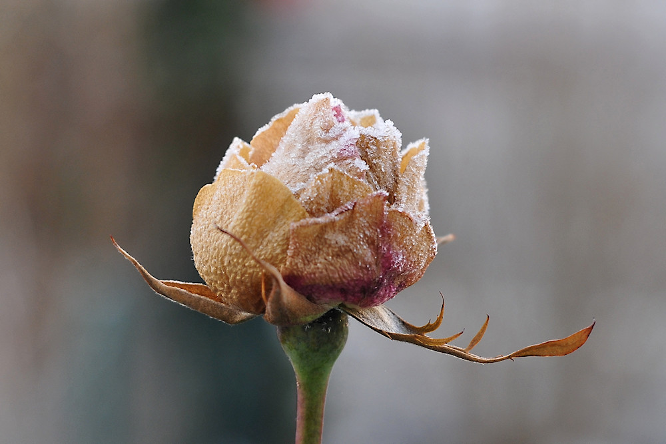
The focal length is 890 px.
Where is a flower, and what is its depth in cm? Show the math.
Position in the image: (320, 226)
Opposite edges: (114, 243), (590, 326)
Size in the image = √((590 − 114)² + (326 − 243)²) = 483 px
Actual size ≈ 5.9 cm
Distance from the camera = focal length × actual size ÷ size in the image = 890 × 5.9 ÷ 483 = 10.9 cm
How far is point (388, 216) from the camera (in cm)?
10.7
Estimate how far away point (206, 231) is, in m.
0.11
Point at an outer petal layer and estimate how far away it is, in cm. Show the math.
Position in the image: (357, 254)
Opposite edges: (282, 267), (434, 241)
Size in the image = √((434 − 282)² + (267 − 241)²) = 154 px
Actual size ≈ 1.9 cm
Distance from the camera = focal length × actual size ÷ size in the image = 890 × 1.9 ÷ 154 = 11.0 cm
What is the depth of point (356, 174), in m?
0.11
